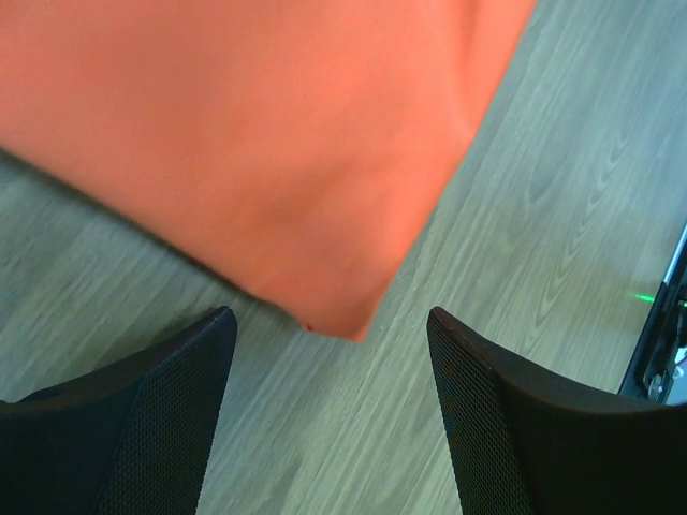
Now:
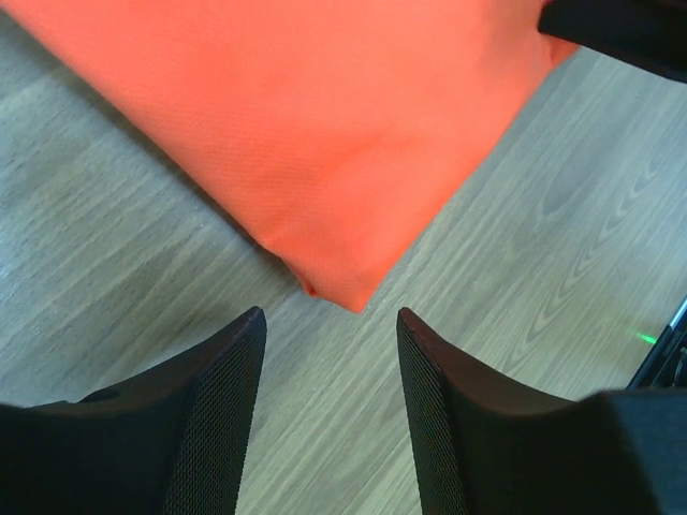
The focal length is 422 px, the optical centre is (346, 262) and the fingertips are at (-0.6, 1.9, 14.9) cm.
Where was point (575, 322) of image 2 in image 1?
[578, 298]
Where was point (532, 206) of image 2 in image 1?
[520, 196]
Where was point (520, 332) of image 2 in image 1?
[528, 319]
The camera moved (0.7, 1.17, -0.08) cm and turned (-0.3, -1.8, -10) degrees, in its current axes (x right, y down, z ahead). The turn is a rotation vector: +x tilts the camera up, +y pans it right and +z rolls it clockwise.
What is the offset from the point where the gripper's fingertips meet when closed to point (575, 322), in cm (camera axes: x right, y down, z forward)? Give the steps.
In image 1: (578, 298)
Lens distortion: small
Corrected for the turn = (578, 298) rotated by (0.3, 1.8, 10) degrees = (586, 338)
Parallax in y = 338 - 322 = 16 px
Pixels from centre = 338 - 262 = 76 px
Depth = (focal length * move down - pixels from centre * move ahead) / parallax = (422 * 1.17 - 76 * (-0.08)) / 16 = (493.74 - (-6.08)) / 16 = 499.82 / 16 = 31.2 cm
Right of the camera ~ 17.2 cm
Down from the camera ~ 4.5 cm
Offset = (right, down, depth) - fingertips = (17.2, 4.5, 31.2) - (-0.6, 1.9, 14.9) = (17.8, 2.6, 16.3) cm
Between the fingers? no
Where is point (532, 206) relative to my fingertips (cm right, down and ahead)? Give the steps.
In image 1: (520, 196)
Lens distortion: small
Corrected for the turn = (520, 196) rotated by (0.3, 1.8, 10) degrees = (545, 226)
Parallax in y = 226 - 206 = 20 px
Pixels from centre = 226 - 262 = -36 px
Depth = (focal length * move down - pixels from centre * move ahead) / parallax = (422 * 1.17 - (-36) * (-0.08)) / 20 = (493.74 - 2.88) / 20 = 490.86 / 20 = 24.5 cm
Right of the camera ~ 11.0 cm
Down from the camera ~ -3.3 cm
Offset = (right, down, depth) - fingertips = (11.0, -3.3, 24.5) - (-0.6, 1.9, 14.9) = (11.6, -5.2, 9.6) cm
Between the fingers? no
